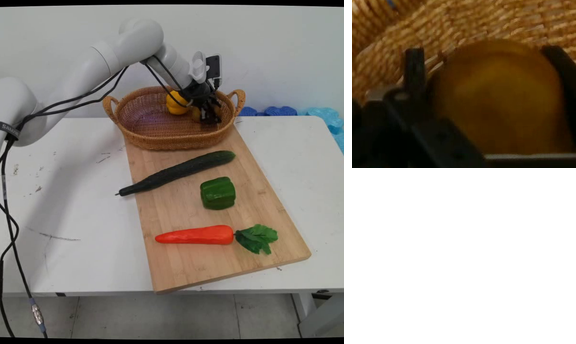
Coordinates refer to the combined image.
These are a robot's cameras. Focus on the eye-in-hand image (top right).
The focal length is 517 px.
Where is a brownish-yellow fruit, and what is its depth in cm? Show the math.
Pixel: (502, 92)
Opposite edges: (432, 103), (562, 93)
Apparent size = sqrt((562 - 432)**2 + (103 - 93)**2) = 130 px
Real size ~ 4.0 cm
Distance from the camera = focal length * real size / apparent size = 517 * 4.0 / 130 = 15.9 cm
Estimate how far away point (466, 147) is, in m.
0.111
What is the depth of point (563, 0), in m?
0.190
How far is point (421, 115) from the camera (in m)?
0.133
